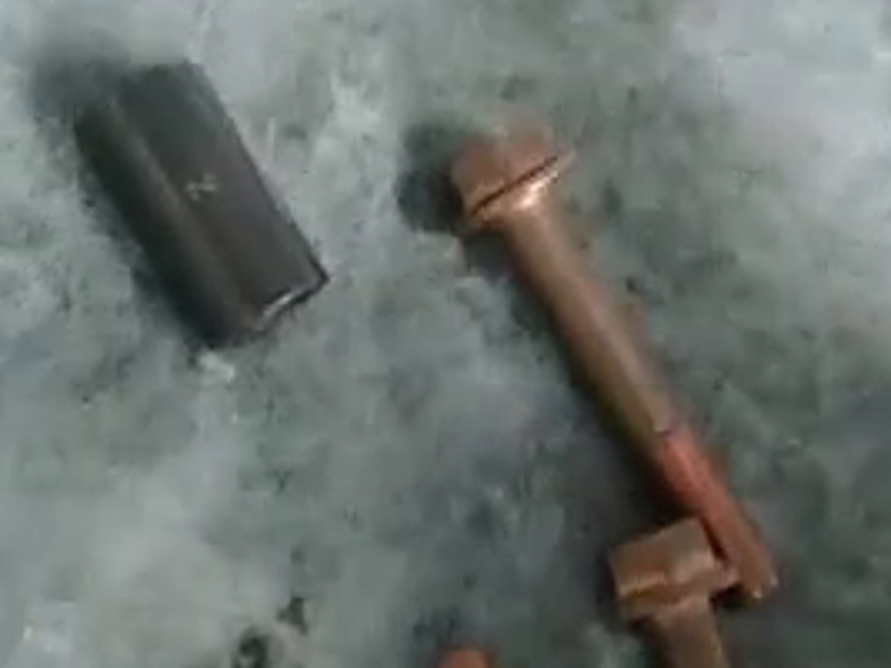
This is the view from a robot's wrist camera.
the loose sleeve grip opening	1.7 cm
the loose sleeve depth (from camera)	18.3 cm
